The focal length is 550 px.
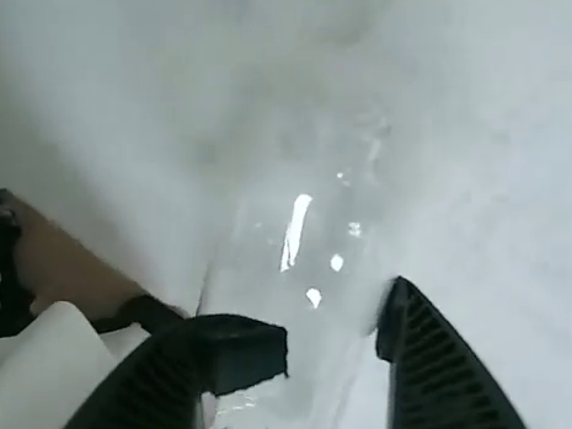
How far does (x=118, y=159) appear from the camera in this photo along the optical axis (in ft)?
0.468

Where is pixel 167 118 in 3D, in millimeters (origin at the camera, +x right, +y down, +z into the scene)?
(-28, -22, 134)

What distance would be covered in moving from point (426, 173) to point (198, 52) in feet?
0.188

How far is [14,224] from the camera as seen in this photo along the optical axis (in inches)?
5.92

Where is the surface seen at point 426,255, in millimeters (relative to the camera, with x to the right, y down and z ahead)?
(35, 10, 136)

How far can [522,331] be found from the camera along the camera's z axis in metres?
0.136

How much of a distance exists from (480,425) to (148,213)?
0.099 m

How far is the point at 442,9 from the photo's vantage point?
11.1cm

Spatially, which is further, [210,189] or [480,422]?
[210,189]

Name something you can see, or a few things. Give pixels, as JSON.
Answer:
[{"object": "clear open-necked bottle", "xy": [303, 230]}]

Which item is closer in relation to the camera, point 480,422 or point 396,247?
point 480,422

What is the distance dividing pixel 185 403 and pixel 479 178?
0.079 m

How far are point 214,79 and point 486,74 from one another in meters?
0.058

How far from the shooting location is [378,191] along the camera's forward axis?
0.134 m

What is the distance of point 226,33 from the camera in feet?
0.395

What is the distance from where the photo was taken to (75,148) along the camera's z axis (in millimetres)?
144

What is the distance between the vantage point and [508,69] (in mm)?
111
